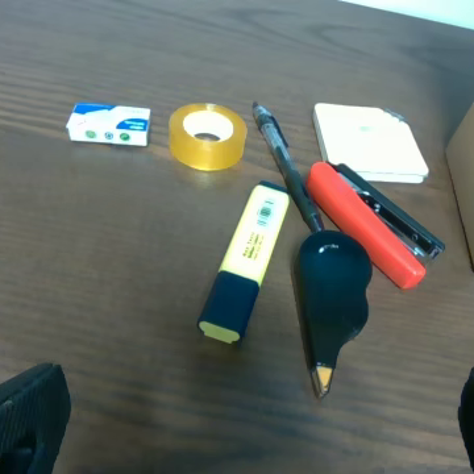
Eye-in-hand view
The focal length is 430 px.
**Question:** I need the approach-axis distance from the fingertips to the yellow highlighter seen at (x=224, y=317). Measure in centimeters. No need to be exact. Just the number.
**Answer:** 11

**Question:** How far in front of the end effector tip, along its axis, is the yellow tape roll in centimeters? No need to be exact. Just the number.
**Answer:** 25

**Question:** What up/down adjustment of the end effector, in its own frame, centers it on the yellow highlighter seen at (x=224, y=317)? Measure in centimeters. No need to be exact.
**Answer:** 6 down

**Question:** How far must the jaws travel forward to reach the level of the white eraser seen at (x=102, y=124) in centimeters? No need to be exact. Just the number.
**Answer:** 23

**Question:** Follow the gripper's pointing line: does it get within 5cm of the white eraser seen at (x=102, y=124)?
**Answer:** no

